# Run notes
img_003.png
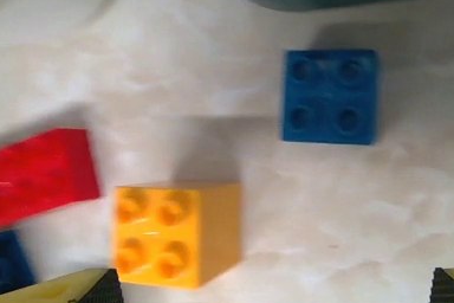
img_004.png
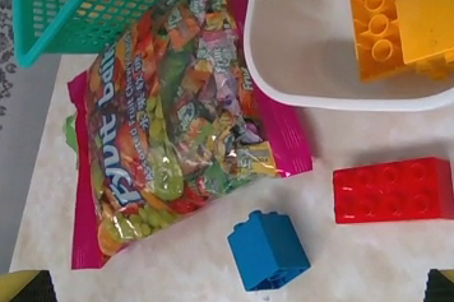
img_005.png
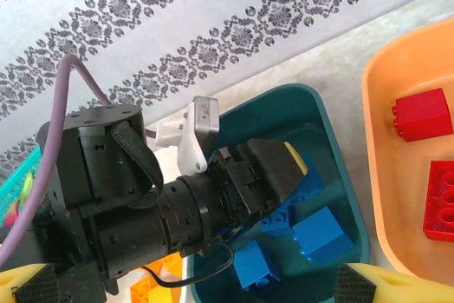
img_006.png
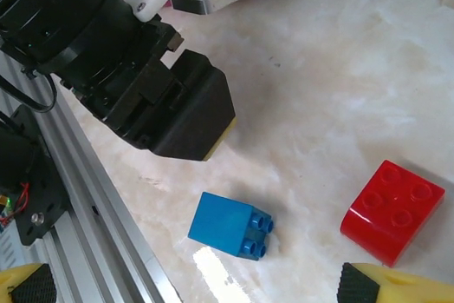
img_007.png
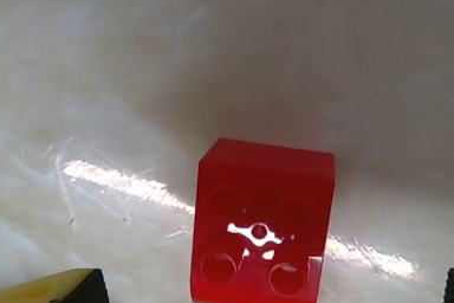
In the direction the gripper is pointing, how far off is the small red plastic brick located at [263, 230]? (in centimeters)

2 cm.

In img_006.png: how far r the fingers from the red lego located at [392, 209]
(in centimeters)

13 cm.

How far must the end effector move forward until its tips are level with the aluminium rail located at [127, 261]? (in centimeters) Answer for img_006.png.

15 cm.

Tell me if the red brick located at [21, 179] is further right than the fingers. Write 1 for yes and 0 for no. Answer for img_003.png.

0

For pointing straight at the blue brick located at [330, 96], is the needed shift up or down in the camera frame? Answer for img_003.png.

Up.

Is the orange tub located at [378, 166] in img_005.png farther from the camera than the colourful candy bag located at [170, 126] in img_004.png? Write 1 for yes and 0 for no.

0

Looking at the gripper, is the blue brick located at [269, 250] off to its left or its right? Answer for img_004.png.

Right.

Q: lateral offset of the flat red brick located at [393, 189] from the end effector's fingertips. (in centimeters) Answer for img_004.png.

Right 8 cm.

